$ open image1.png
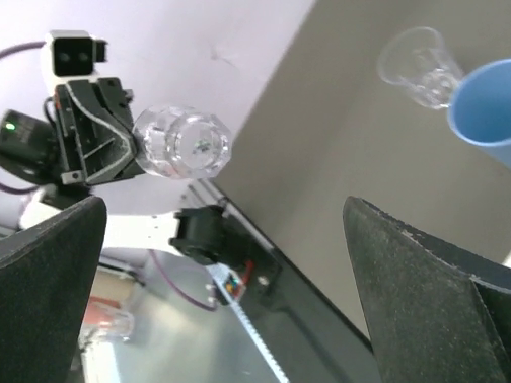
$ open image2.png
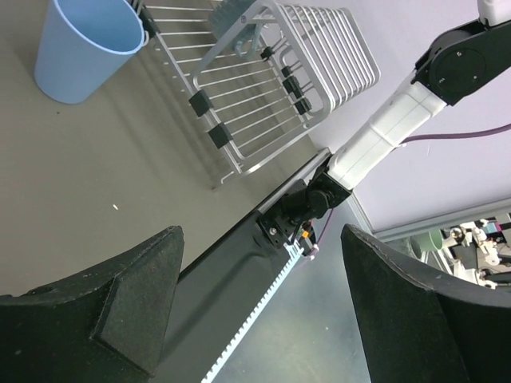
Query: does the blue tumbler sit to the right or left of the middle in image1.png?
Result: right
